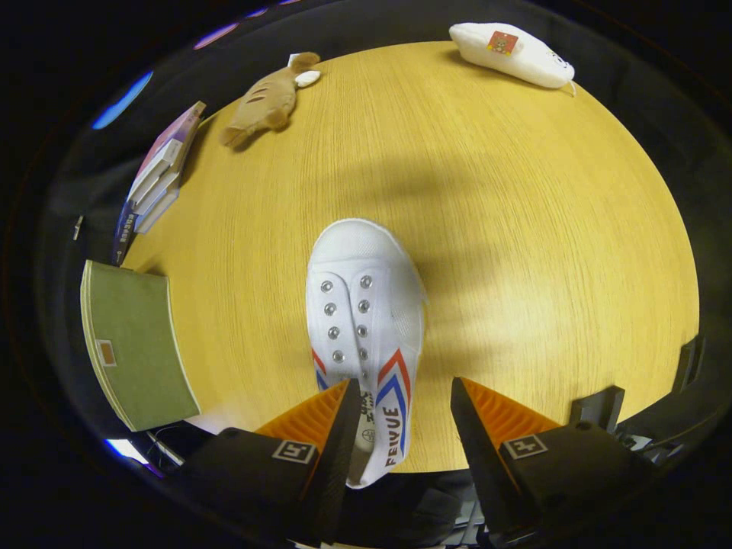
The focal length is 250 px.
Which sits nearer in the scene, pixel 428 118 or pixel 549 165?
pixel 549 165

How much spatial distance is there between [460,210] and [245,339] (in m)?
0.280

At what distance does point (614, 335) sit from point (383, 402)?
0.211 meters

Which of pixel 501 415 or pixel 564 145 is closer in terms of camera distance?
pixel 501 415

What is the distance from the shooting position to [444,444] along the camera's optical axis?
173 mm

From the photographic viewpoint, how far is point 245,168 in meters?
0.311

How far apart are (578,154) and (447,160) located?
151 millimetres

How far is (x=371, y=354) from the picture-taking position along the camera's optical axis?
0.548ft

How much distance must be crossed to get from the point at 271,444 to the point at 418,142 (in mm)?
286

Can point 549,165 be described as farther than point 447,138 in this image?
No

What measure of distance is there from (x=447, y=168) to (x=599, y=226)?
0.521ft

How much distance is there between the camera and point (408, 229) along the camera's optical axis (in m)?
0.211

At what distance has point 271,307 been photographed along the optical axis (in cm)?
25.2

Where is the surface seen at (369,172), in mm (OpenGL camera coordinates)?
(0, 116, -231)

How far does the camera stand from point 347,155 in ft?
0.802

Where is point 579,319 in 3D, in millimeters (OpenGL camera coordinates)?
(174, -42, -148)

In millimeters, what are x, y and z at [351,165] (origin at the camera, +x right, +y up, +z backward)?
(-19, 131, -240)

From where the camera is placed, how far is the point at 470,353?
0.590ft

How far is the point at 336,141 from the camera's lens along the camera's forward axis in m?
0.254

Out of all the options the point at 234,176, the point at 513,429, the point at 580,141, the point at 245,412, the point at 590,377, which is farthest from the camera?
the point at 234,176

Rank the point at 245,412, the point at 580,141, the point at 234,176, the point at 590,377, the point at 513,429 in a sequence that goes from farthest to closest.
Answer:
the point at 234,176 → the point at 245,412 → the point at 580,141 → the point at 590,377 → the point at 513,429

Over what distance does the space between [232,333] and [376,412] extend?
0.215m

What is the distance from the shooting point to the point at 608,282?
141mm
